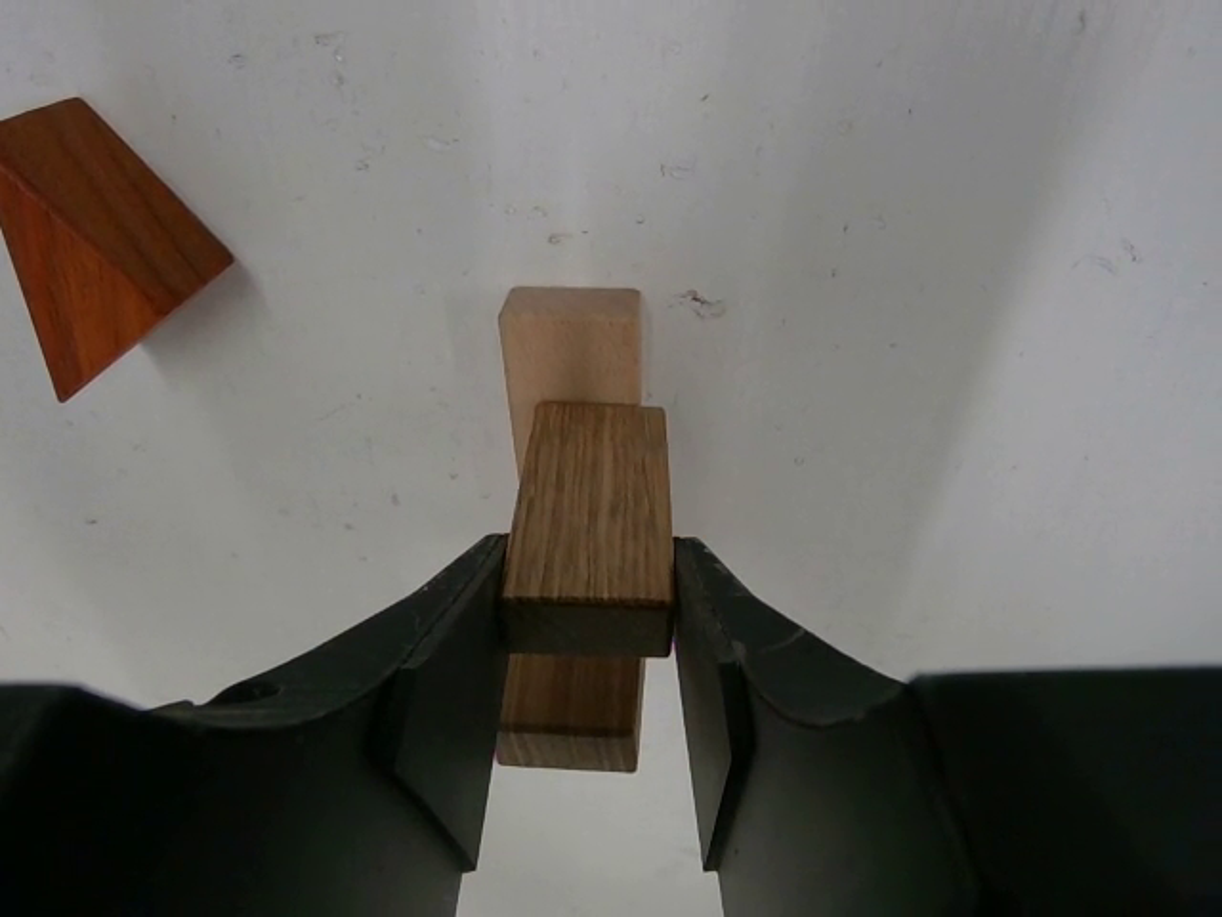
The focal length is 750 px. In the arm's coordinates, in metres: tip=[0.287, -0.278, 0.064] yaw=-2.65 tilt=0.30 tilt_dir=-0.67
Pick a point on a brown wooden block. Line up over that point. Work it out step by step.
Brown wooden block: pixel (111, 253)
Where the gripper would land: (587, 550)
Error right in the picture: about -0.094 m
Error up in the picture: about 0.051 m
Picture right, in the arm's axes = (cos(yaw), sin(yaw)) = (cos(-2.65), sin(-2.65)) = (-0.882, -0.472)
Picture up, in the arm's axes = (-sin(yaw), cos(yaw)) = (0.472, -0.882)
Move = error right * picture right + error up * picture up = -0.094 * (-0.882, -0.472) + 0.051 * (0.472, -0.882) = (0.107, -0.001) m
New position = tip + move = (0.287, -0.278) + (0.107, -0.001) = (0.394, -0.279) m
Length of the move = sqrt(0.107^2 + (-0.001)^2) = 0.107 m
Already lined up (within 0.02 m)? 0.107 >= 0.02, so no
